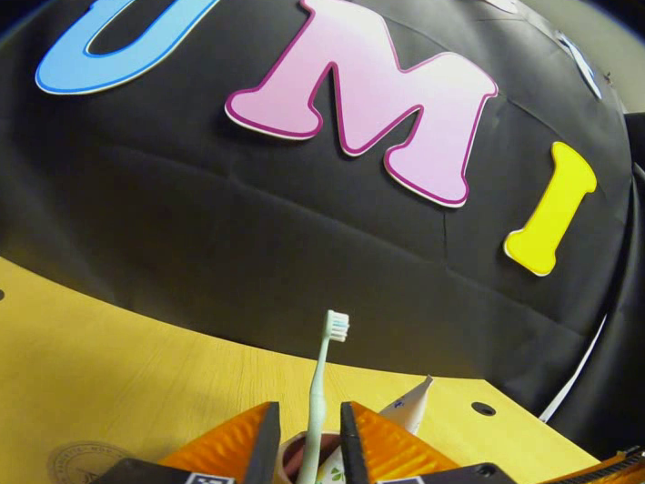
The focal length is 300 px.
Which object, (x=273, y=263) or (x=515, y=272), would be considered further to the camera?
(x=515, y=272)

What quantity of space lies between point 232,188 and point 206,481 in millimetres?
340

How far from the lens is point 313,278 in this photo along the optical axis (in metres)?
0.398

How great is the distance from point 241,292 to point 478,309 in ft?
1.339

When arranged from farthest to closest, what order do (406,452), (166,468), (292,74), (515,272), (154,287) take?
(515,272) > (154,287) > (292,74) > (406,452) > (166,468)

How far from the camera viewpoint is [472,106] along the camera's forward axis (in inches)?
14.75

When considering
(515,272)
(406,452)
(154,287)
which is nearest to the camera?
(406,452)

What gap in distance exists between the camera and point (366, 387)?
39.6cm

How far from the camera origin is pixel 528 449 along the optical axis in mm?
242

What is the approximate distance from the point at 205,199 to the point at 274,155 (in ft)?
0.347

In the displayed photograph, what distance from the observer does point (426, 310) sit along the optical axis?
448mm

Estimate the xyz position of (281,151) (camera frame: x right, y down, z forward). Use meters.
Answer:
(-0.049, -0.128, 0.342)

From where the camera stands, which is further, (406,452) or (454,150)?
(454,150)

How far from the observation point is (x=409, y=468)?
0.221ft

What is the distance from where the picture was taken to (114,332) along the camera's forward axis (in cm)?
30.4

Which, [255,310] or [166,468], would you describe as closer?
[166,468]

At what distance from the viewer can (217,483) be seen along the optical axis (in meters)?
0.052

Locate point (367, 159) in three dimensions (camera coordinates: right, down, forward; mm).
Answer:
(59, -123, 365)

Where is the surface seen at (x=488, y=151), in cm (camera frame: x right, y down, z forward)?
(26.7, -17.5, 39.9)

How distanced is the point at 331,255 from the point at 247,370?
0.701 feet

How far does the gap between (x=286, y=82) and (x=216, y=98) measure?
0.290ft

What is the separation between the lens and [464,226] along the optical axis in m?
0.421

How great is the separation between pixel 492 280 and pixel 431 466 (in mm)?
470
